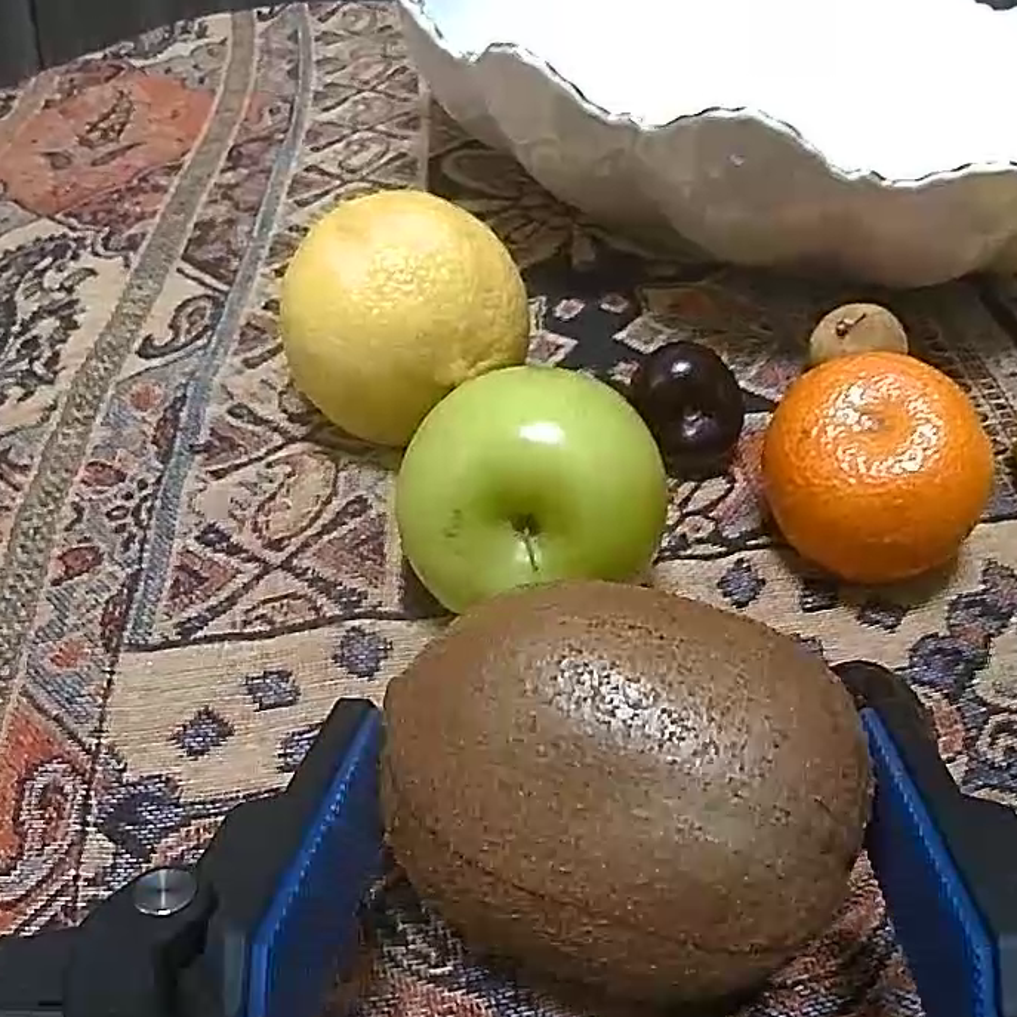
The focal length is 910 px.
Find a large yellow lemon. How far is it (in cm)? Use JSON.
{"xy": [404, 293], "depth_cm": 16.9}
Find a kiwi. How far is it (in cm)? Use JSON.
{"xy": [626, 782], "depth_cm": 8.8}
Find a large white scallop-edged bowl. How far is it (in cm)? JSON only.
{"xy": [955, 107], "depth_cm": 35.5}
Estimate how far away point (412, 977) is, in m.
0.119
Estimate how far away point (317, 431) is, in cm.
20.0
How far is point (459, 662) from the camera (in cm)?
9.8
